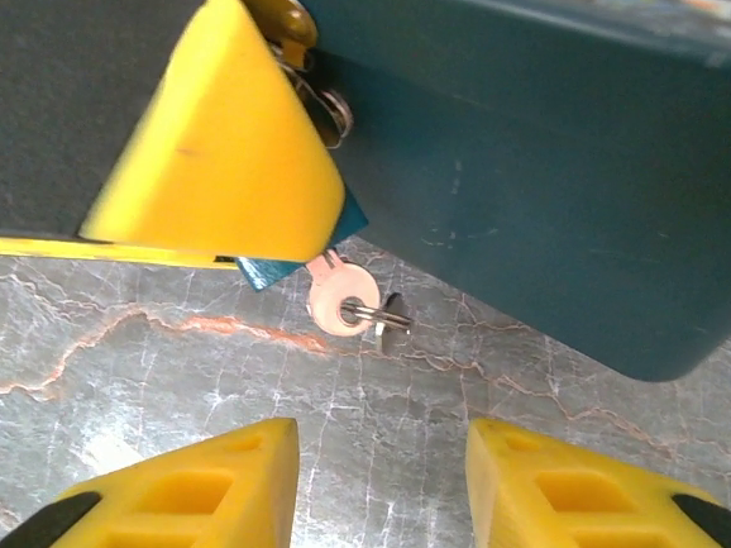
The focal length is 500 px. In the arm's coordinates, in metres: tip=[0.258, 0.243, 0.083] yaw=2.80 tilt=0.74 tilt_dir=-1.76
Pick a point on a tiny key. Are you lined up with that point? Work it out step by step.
Tiny key: at (348, 301)
Going straight down, the gripper lands at: (412, 423)
Gap right in the image ≈ -0.006 m
Gap up in the image ≈ 0.026 m
Image right, in the arm's axes = (cos(yaw), sin(yaw)) = (cos(2.80), sin(2.80)) = (-0.942, 0.335)
Image up, in the arm's axes = (-sin(yaw), cos(yaw)) = (-0.335, -0.942)
Move = gap right · image right + gap up · image up = -0.006 · (-0.942, 0.335) + 0.026 · (-0.335, -0.942) = (-0.003, -0.027) m
Goal = tip + move = (0.258, 0.243) + (-0.003, -0.027) = (0.255, 0.216) m
Distance to move = √((-0.003)² + (-0.027)²) = 0.027 m
Lined up (within 0.02 m)? 0.027 ≥ 0.02, so no
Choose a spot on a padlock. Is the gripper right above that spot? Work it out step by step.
Padlock: at (280, 10)
Going straight down, the gripper lands at: (412, 423)
Gap right in the image ≈ -0.011 m
Gap up in the image ≈ 0.066 m
Image right, in the arm's axes = (cos(yaw), sin(yaw)) = (cos(2.80), sin(2.80)) = (-0.942, 0.335)
Image up, in the arm's axes = (-sin(yaw), cos(yaw)) = (-0.335, -0.942)
Move = gap right · image right + gap up · image up = -0.011 · (-0.942, 0.335) + 0.066 · (-0.335, -0.942) = (-0.012, -0.066) m
Goal = tip + move = (0.258, 0.243) + (-0.012, -0.066) = (0.246, 0.177) m
Distance to move = √((-0.012)² + (-0.066)²) = 0.067 m
Lined up (within 0.02 m)? 0.067 ≥ 0.02, so no
